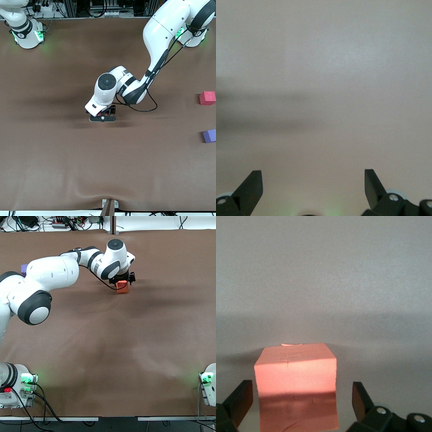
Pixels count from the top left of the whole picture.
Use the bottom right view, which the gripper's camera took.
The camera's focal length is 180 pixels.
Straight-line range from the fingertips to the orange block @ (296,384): 43 millimetres.
